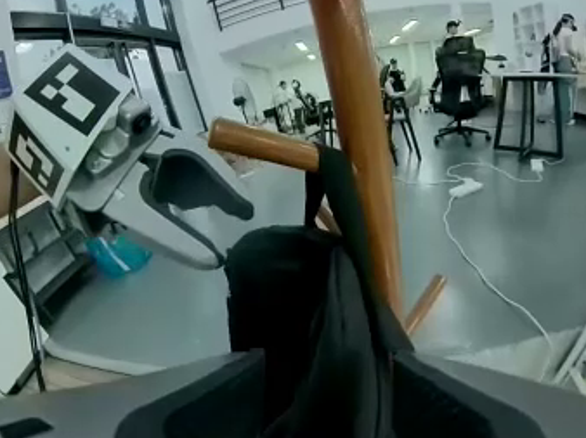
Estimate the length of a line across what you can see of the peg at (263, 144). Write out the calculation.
Physical size ≈ 6.2 cm
Endpoints: (208, 132), (318, 157)
Size in pixels = √((318 - 208)² + (157 - 132)²) = 113 px
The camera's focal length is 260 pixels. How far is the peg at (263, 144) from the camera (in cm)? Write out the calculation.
Depth = focal length · physical size / size in pixels = 260 · 6.2 / 113 = 14.3 cm
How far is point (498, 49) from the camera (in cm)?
379.5
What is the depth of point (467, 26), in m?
4.056
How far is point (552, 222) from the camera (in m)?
1.186
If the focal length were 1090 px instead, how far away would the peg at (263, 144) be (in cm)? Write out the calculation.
Depth = focal length · physical size / size in pixels = 1090 · 6.2 / 113 = 59.8 cm
